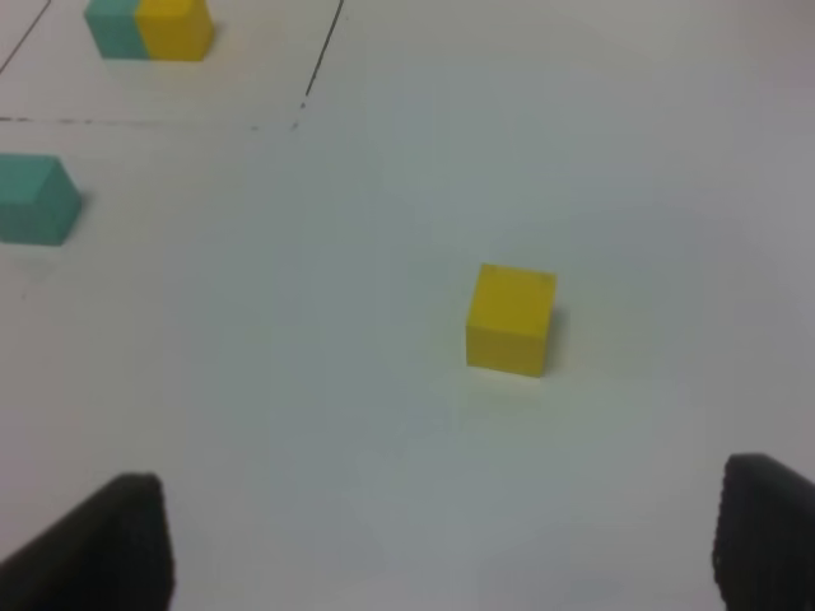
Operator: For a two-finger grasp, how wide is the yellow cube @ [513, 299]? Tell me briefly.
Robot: Looks like 40 mm.
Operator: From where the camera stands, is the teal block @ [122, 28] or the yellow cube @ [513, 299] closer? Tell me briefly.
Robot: Closer: the yellow cube
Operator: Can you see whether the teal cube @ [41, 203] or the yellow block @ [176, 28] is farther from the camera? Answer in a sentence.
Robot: The yellow block, it's more distant.
